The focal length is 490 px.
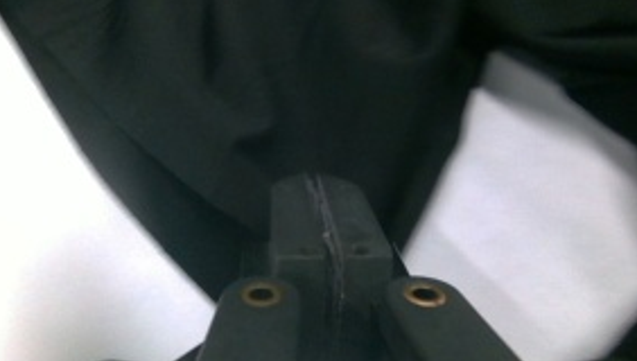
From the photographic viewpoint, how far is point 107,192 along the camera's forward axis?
117 millimetres

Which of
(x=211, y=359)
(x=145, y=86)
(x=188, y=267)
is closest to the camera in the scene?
(x=211, y=359)

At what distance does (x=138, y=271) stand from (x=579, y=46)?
11.8cm

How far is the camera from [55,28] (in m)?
0.152

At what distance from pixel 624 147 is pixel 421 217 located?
0.182 feet

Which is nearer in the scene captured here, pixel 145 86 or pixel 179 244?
pixel 179 244

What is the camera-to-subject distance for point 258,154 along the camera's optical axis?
0.399 ft

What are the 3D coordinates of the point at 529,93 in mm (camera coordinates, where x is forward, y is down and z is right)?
(128, -22, 52)

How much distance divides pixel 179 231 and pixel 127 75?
0.058 metres

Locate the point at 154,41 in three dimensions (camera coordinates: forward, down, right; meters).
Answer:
(0.145, -0.042, -0.050)

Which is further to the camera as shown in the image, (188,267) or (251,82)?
(251,82)

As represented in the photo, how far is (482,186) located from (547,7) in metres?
0.048

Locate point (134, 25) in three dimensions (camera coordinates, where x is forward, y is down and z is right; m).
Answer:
(0.150, -0.049, -0.058)

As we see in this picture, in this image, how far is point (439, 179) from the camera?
0.111 metres

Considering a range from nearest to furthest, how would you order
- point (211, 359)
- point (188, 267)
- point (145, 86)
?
point (211, 359), point (188, 267), point (145, 86)

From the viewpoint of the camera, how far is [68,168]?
0.123 meters

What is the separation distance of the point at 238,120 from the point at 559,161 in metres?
0.083

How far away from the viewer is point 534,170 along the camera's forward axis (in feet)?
0.432

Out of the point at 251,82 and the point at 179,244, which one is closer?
the point at 179,244

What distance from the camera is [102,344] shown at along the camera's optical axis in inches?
4.39

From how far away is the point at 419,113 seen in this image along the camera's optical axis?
12.2 cm

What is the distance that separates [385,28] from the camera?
143 mm
